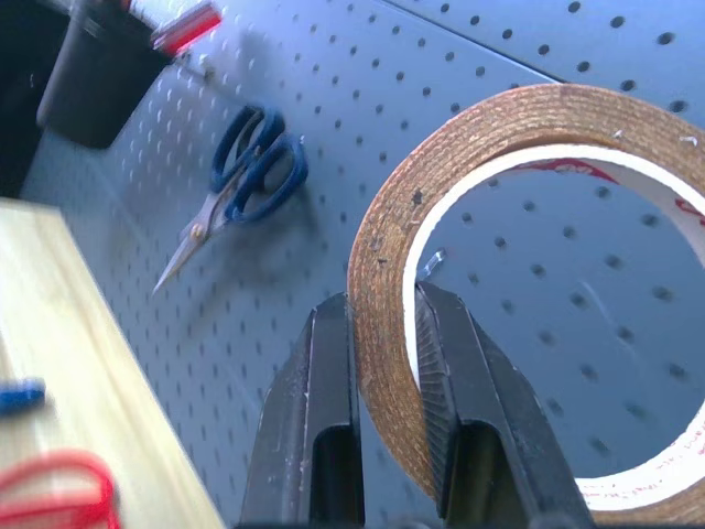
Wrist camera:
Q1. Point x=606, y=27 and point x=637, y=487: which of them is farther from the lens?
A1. Point x=606, y=27

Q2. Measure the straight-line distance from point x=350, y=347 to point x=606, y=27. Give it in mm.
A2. Around 221 millimeters

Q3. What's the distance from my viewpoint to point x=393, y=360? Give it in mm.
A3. Around 91 millimeters

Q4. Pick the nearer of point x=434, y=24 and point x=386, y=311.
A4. Point x=386, y=311

